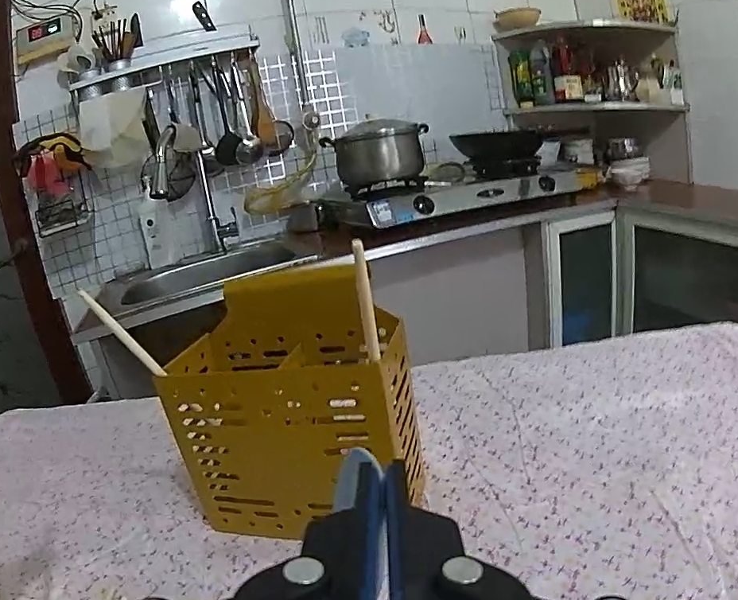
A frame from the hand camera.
Looking through the camera, the point at (688,6) is about 1.3 m away.
From the lens, the point at (514,44) is about 1.7 m away.
The point at (319,239) sits 1.3 m from the camera.
Relative to the camera, the point at (432,117) sits at a depth of 1.7 m.
From the viewpoint of this photo, the point at (303,323) is 0.3 m away.
The distance from the camera to the point at (633,461) is 0.3 m.
The point at (633,461) lies at a distance from the point at (688,6) of about 1.9 m.
The distance from the point at (33,64) to the point at (514,44) is 1.7 m.
